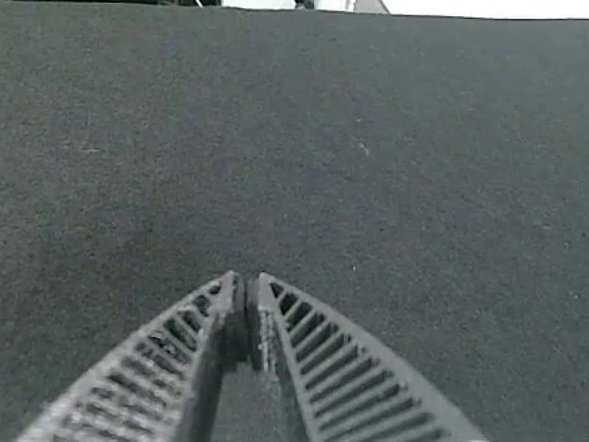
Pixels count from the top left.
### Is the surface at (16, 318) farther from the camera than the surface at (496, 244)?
nope

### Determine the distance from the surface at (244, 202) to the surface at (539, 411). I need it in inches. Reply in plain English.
Straight-line distance, the surface at (244, 202) to the surface at (539, 411): 6.9 inches.

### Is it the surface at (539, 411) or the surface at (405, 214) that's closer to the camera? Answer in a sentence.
Of the surface at (539, 411) and the surface at (405, 214), nearest the camera position is the surface at (539, 411).

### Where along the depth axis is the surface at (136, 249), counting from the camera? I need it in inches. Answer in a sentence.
The distance from the camera to the surface at (136, 249) is 12.2 inches.

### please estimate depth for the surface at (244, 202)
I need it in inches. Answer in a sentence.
The z-distance from the camera to the surface at (244, 202) is 13.4 inches.

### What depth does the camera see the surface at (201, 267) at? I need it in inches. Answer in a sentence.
The surface at (201, 267) lies at roughly 12.0 inches from the camera.

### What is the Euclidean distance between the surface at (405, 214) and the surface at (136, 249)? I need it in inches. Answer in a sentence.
The vector from the surface at (405, 214) to the surface at (136, 249) has a length of 5.8 inches.

